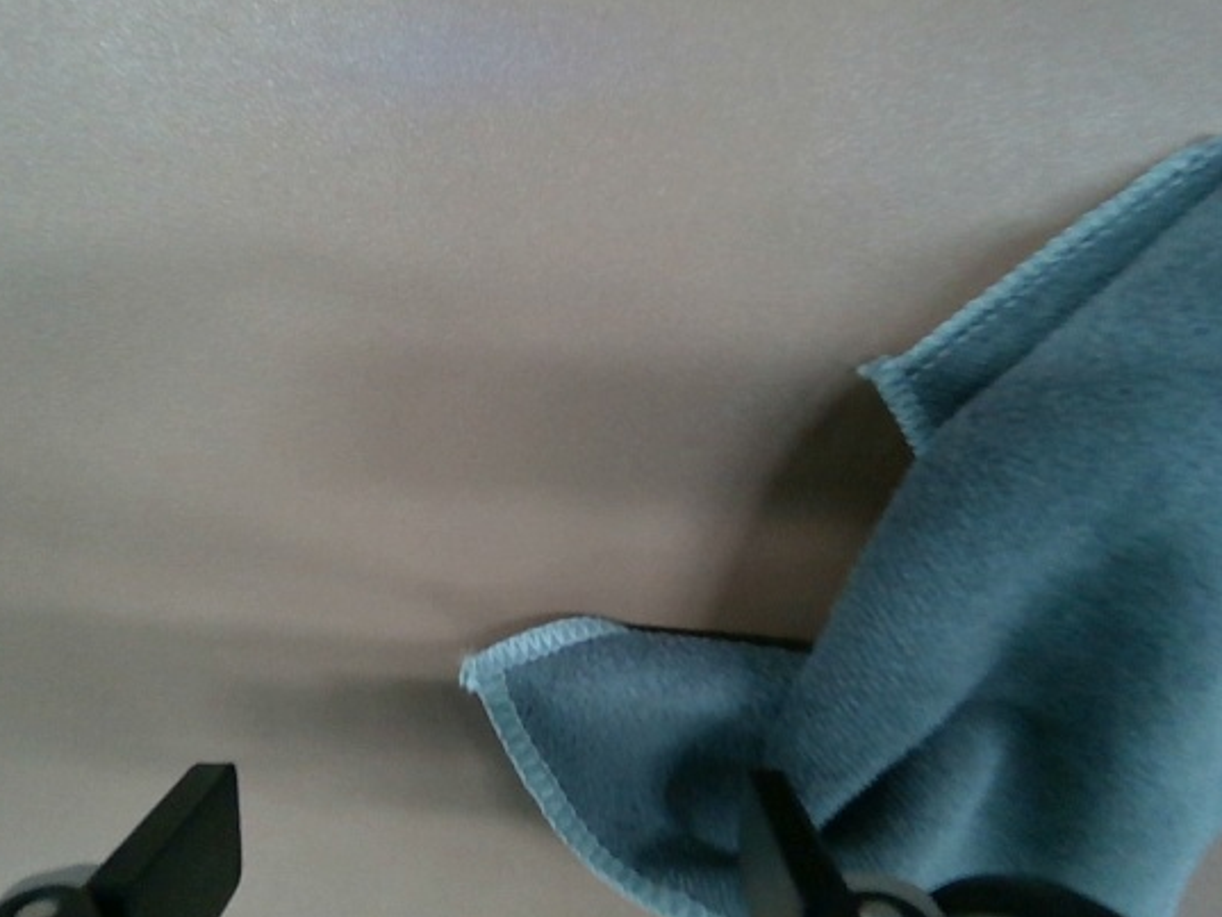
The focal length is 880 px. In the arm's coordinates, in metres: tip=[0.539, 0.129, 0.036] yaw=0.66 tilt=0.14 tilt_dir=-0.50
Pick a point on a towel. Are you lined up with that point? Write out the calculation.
Towel: at (1034, 692)
Where the gripper would land: (497, 695)
Error right in the image ≈ 0.113 m
Error up in the image ≈ 0.006 m
Image right, in the arm's axes = (cos(yaw), sin(yaw)) = (cos(0.66), sin(0.66)) = (0.790, 0.613)
Image up, in the arm's axes = (-sin(yaw), cos(yaw)) = (-0.613, 0.790)
Move = error right × image right + error up × image up = 0.113 × (0.790, 0.613) + 0.006 × (-0.613, 0.790) = (0.086, 0.074) m
New position = tip + move = (0.539, 0.129) + (0.086, 0.074) = (0.625, 0.203) m
Length of the move = √(0.086² + 0.074²) = 0.113 m
Lined up (within 0.02 m)? 0.113 ≥ 0.02, so no
